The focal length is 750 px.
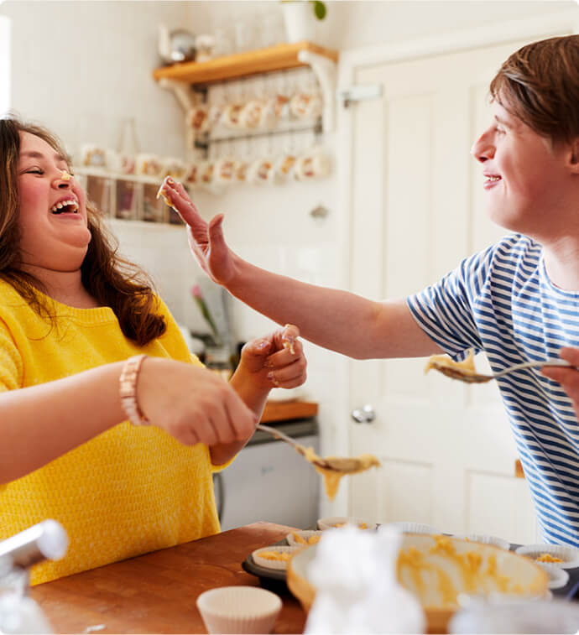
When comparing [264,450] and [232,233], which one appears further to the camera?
[232,233]

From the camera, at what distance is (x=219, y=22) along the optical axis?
11.9 feet

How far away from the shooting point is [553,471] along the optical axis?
1.32m

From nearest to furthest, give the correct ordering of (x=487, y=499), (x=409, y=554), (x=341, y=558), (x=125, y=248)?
(x=341, y=558) < (x=409, y=554) < (x=487, y=499) < (x=125, y=248)

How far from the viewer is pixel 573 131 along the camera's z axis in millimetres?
1257

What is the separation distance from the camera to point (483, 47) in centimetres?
287

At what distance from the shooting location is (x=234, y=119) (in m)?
3.46

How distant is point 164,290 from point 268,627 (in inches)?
112

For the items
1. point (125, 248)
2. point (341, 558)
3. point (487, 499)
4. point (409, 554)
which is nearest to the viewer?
point (341, 558)

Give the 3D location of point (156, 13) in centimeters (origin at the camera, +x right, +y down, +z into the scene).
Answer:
(-63, -145, 360)

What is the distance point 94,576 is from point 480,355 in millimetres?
2056

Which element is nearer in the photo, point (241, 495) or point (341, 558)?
point (341, 558)

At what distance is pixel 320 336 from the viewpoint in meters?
1.60

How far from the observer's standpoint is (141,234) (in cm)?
347

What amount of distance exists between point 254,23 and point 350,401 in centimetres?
175

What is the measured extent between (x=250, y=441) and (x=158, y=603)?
6.47 ft

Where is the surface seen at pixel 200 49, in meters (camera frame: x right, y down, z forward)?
(-0.41, -1.25, 3.52)

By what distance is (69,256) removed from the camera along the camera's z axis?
1388 mm

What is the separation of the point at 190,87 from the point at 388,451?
2.00 metres

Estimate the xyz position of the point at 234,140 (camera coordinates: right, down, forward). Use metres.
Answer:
(-0.26, -0.85, 3.63)

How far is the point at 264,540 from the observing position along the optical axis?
1258 mm

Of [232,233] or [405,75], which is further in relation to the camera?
[232,233]

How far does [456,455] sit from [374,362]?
500 millimetres
